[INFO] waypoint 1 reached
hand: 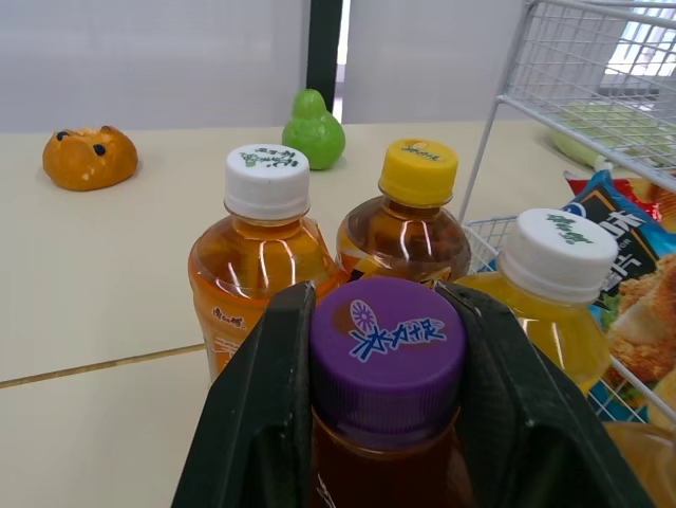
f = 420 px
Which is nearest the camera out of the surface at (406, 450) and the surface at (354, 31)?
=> The surface at (406, 450) is the nearer one.
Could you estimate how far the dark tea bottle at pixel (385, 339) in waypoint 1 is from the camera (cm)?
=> Approximately 7.7 cm.
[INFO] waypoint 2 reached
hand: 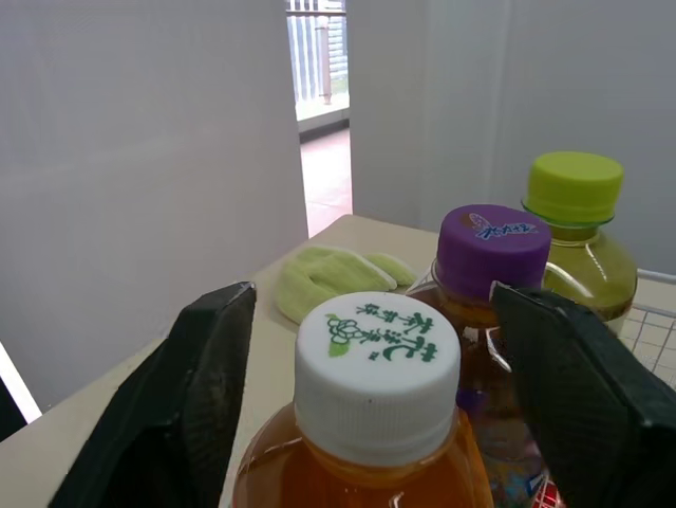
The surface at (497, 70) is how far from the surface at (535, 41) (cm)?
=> roughly 8.7 cm
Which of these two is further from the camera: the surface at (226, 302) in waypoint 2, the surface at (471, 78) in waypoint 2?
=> I'd go with the surface at (471, 78) in waypoint 2.
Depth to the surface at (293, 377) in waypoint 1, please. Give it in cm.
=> Its depth is about 6.4 cm.
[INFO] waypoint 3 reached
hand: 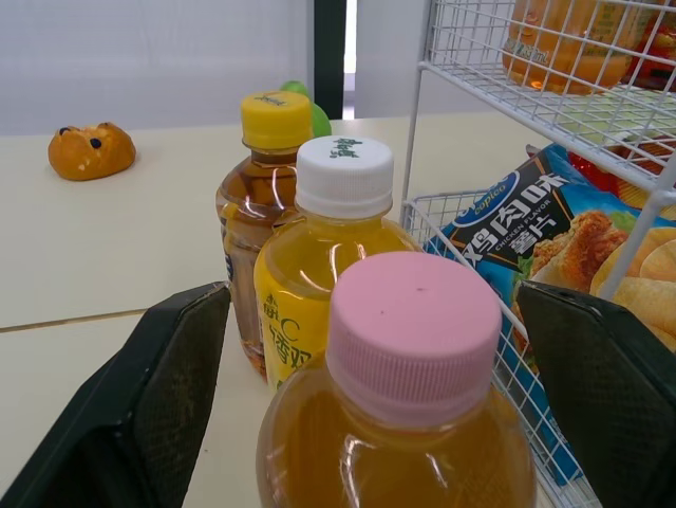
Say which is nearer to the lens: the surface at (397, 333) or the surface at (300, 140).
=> The surface at (397, 333) is nearer.
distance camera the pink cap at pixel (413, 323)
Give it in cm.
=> Somewhere near 6.7 cm.
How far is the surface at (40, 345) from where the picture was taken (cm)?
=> Depth: 25.8 cm.
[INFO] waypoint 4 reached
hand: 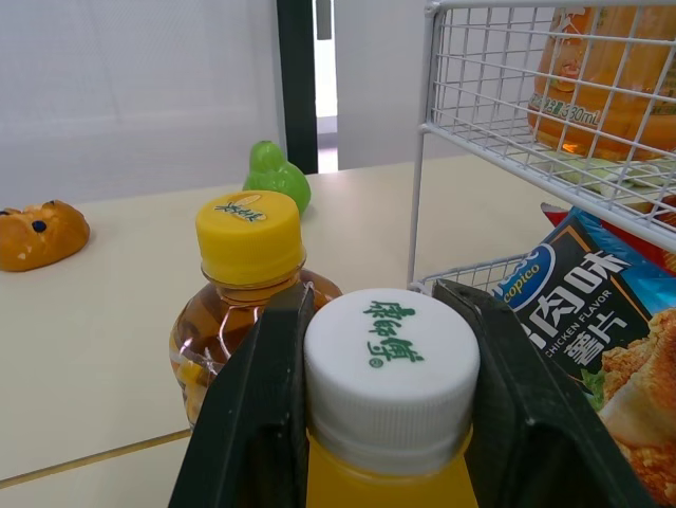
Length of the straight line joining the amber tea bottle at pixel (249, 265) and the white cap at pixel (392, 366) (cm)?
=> Close to 5.7 cm.
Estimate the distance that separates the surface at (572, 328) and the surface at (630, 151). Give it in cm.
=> Estimated: 7.6 cm.
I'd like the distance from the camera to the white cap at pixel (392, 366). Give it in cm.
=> Somewhere near 6.7 cm.
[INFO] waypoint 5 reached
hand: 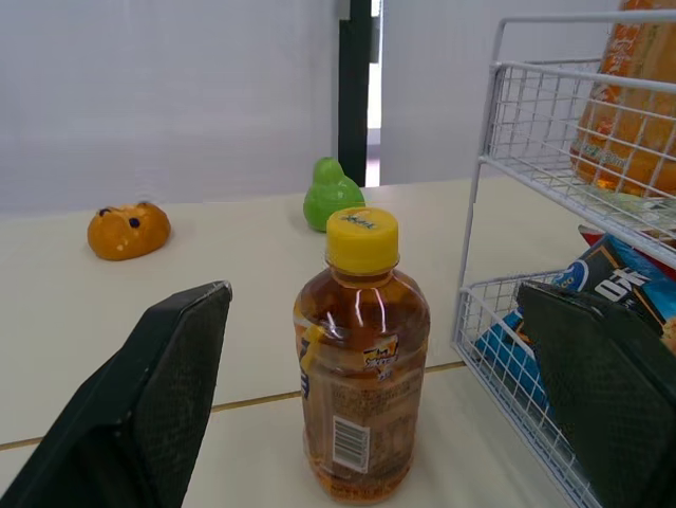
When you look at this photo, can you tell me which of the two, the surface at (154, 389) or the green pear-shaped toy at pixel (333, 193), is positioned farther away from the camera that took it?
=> It would be the green pear-shaped toy at pixel (333, 193).
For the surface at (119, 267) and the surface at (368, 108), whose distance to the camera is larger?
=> Looks like the surface at (368, 108).
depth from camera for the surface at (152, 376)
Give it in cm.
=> Depth: 6.2 cm.
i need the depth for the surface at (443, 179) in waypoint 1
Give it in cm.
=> 16.1 cm, roughly.
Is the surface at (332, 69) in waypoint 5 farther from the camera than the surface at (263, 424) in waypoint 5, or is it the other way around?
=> I'd go with the surface at (332, 69) in waypoint 5.
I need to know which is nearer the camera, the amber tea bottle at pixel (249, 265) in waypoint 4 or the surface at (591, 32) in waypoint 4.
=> It looks like the amber tea bottle at pixel (249, 265) in waypoint 4 is nearer.
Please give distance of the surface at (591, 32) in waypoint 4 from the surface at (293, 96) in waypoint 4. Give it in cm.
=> Roughly 57.5 cm in a straight line.
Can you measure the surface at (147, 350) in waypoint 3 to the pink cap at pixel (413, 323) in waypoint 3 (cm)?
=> Roughly 4.3 cm in a straight line.
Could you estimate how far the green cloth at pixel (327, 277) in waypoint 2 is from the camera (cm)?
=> Roughly 57.7 cm from the viewpoint.
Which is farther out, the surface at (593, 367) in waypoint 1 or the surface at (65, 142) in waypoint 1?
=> The surface at (65, 142) in waypoint 1, I'd say.
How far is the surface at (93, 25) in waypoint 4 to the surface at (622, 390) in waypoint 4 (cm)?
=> That's roughly 68.8 cm.
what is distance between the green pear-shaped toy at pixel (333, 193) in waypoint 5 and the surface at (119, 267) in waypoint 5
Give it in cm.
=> roughly 24.3 cm
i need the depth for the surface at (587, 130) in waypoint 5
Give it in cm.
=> 20.1 cm or so.
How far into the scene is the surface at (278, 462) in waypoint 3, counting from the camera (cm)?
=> That's 8.6 cm.
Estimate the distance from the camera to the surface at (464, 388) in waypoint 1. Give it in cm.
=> Approximately 7.7 cm.
